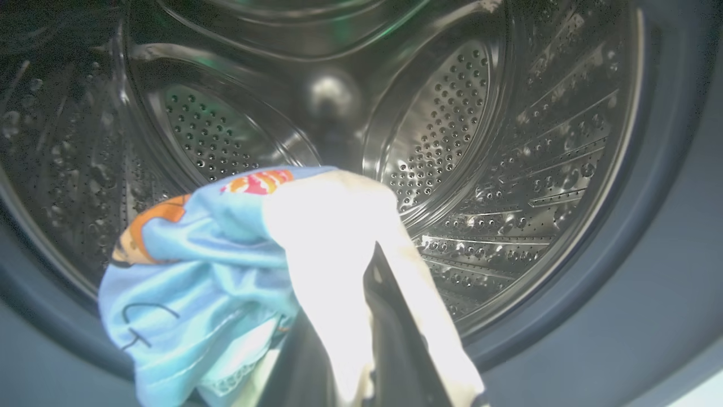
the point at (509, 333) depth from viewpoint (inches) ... 7.3
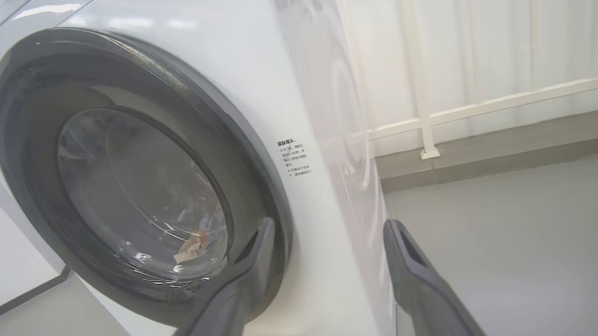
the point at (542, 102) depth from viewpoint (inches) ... 43.8
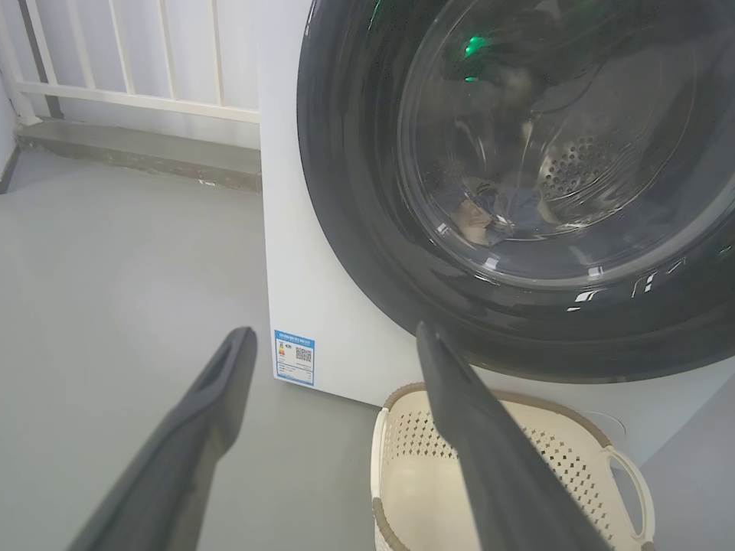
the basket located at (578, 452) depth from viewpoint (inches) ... 19.4
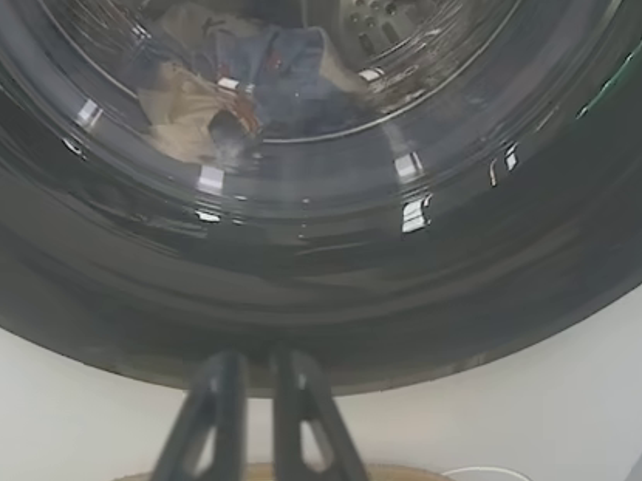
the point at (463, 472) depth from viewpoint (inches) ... 20.0
